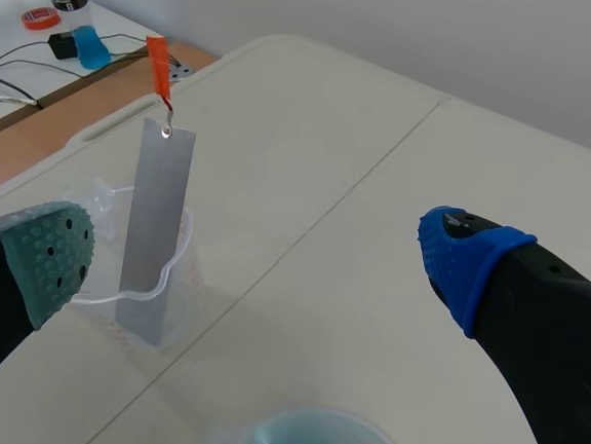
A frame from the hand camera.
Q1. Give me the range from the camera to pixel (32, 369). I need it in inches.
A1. That's 11.2 inches.

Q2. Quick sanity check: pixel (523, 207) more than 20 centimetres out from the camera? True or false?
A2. true

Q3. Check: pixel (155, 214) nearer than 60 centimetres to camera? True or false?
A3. true

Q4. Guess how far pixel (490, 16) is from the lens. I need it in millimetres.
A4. 509 millimetres from the camera.

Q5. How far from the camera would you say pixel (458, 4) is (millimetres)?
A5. It's 524 millimetres away.

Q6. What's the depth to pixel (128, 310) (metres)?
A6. 0.229 metres, roughly.

